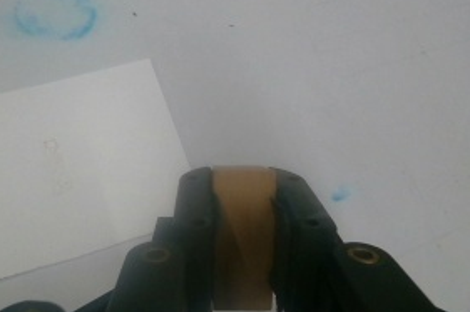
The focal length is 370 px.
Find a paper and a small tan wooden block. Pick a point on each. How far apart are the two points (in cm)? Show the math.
Paper: pixel (37, 169), depth ≈ 19.5 cm
Small tan wooden block: pixel (243, 184), depth ≈ 9.7 cm
Offset in the image plane ≈ 10.2 cm
Depth offset = 19.5 − 9.7 = 9.8 cm
Total distance = √(offset in the image plane² + depth offset²) = √(10.2² + 9.8²) = 14.1 cm
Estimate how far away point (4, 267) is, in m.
0.178
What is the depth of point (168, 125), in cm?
21.3
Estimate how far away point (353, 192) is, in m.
0.221
